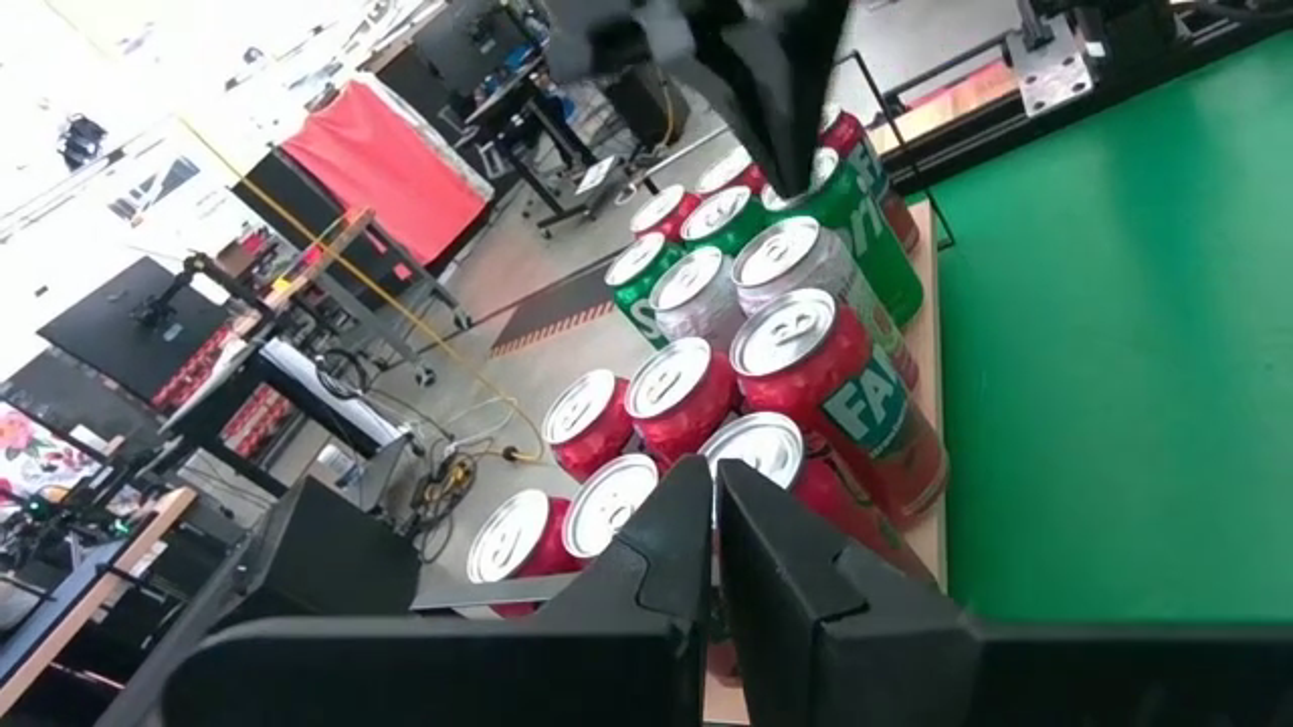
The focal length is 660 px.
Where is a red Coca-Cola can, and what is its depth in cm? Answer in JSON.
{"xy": [586, 421], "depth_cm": 36.4}
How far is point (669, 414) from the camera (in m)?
0.319
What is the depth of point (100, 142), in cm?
444.0
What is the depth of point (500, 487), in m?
2.631
